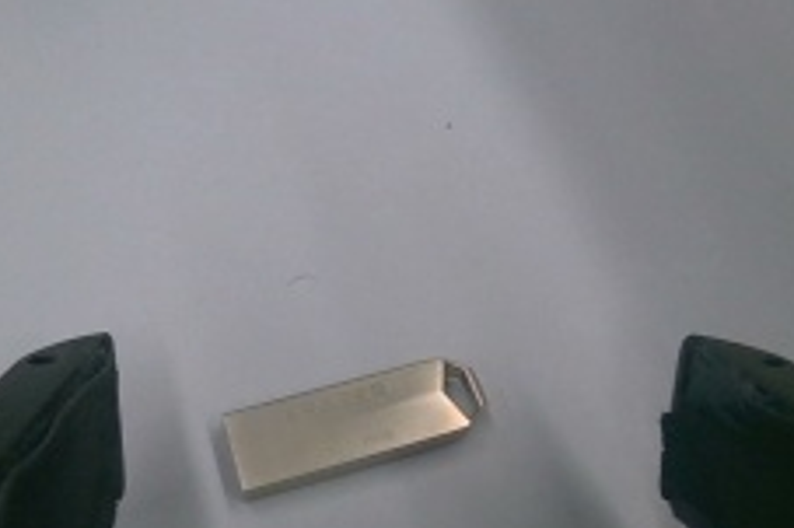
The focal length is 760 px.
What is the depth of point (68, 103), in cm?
14.3
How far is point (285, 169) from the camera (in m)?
0.139
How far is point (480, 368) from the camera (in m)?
0.122
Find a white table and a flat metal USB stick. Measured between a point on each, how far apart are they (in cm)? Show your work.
White table: at (113, 120), depth ≈ 14.2 cm
Flat metal USB stick: at (351, 424), depth ≈ 11.4 cm
Difference across the image ≈ 6.9 cm
Depth difference = 14.2 − 11.4 = 2.8 cm
Total distance = √(difference across the image² + depth difference²) = √(6.9² + 2.8²) = 7.4 cm
